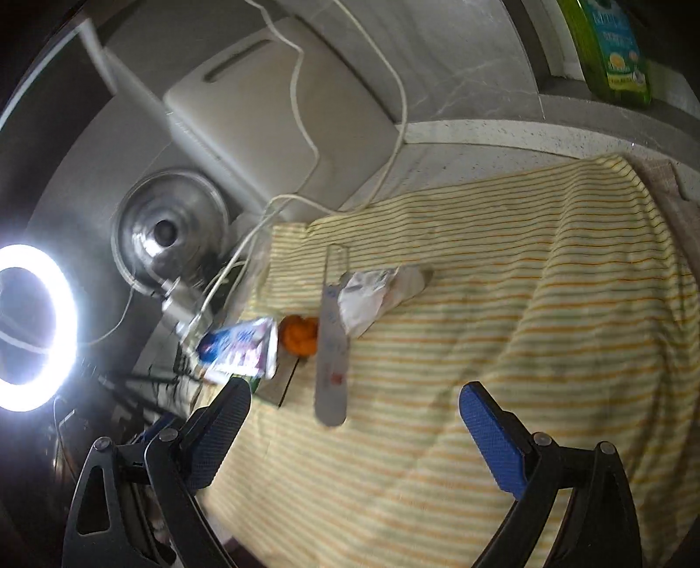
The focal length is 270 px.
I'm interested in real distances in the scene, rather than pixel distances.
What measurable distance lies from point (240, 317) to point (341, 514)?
1.033 feet

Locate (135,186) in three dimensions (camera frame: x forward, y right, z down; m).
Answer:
(0.430, -0.504, -0.268)

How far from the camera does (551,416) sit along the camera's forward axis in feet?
0.39

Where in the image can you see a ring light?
(31, 328)

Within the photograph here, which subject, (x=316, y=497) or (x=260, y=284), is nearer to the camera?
(x=316, y=497)

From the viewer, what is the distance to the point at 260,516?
0.18 metres

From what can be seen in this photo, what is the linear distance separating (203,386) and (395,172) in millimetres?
466

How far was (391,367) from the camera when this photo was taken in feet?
0.71

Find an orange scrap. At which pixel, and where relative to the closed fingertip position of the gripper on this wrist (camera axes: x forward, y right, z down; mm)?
[300, 334], offset (125, -51, -5)

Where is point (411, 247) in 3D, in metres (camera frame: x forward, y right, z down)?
(0.281, 0.063, -0.058)

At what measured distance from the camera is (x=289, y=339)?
0.831 feet

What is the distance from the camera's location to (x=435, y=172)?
356 mm

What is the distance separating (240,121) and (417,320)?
0.38 m

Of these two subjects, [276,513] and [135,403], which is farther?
[135,403]

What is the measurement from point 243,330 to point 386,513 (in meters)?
0.22

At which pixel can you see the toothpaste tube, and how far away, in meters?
(240, 344), 0.264 meters

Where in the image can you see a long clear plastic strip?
[332,331]

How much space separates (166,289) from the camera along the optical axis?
393mm

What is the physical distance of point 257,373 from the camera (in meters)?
0.24

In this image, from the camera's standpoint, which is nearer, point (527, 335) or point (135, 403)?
point (527, 335)

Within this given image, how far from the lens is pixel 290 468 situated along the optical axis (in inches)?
8.22
